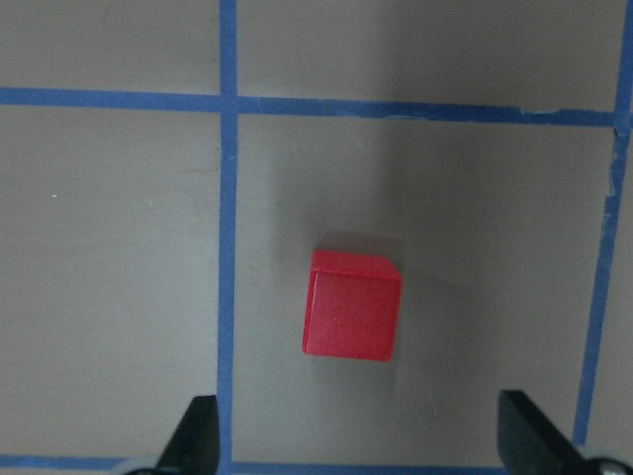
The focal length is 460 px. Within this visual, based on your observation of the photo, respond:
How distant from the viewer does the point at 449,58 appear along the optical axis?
265mm

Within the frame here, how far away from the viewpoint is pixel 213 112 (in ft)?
0.880

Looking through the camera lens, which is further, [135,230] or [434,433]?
[434,433]

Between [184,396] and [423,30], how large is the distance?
0.268 meters

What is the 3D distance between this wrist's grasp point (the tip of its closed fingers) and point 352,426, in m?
0.158

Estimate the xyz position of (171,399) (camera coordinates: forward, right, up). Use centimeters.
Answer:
(29.8, -9.6, -10.4)

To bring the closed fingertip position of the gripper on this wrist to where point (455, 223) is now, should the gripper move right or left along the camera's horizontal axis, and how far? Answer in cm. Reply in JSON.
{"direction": "right", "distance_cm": 7.1}

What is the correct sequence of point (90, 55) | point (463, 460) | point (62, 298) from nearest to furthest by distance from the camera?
point (90, 55), point (62, 298), point (463, 460)

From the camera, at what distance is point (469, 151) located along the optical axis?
0.273 metres

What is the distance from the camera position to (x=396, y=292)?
23.6cm

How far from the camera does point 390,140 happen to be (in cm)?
27.2

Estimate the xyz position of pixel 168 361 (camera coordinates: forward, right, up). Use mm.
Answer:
(294, -96, -78)

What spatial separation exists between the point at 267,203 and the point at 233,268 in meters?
0.046

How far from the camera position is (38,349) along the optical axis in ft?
0.954

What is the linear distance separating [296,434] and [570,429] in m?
0.183

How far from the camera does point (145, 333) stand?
29.1 centimetres

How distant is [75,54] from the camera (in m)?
0.261

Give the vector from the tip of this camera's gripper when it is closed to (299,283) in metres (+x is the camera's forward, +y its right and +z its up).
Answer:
(0.127, -0.025, 0.030)

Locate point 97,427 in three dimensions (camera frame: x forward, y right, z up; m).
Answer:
(0.300, -0.145, -0.123)

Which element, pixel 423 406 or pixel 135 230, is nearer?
pixel 135 230

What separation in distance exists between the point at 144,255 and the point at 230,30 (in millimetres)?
143

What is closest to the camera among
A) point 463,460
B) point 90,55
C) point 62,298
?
point 90,55

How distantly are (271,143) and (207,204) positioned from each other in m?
0.053

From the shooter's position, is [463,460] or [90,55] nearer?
[90,55]

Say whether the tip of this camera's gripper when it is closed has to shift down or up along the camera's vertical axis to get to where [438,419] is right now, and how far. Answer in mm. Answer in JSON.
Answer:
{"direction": "down", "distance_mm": 61}

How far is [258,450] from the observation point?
0.305 metres

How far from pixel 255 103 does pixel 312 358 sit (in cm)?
16.2
